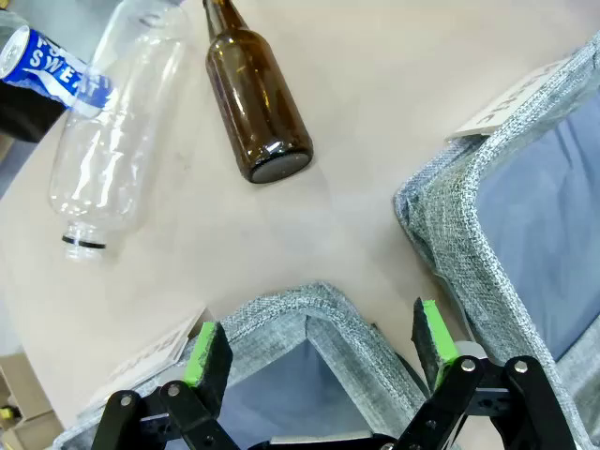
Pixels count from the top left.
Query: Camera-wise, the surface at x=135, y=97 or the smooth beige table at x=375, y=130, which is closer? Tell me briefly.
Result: Should be the smooth beige table at x=375, y=130.
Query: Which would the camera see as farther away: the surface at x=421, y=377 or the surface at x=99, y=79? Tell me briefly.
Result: The surface at x=99, y=79 is further.
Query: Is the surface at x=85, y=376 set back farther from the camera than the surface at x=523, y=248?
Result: Yes.
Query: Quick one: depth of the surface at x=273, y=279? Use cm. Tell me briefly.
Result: Its depth is about 25.5cm.
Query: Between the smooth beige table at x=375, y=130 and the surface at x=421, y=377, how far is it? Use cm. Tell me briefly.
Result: 19.2cm or so.
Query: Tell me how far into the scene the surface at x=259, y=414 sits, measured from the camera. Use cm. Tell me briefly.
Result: Close to 24.1cm.
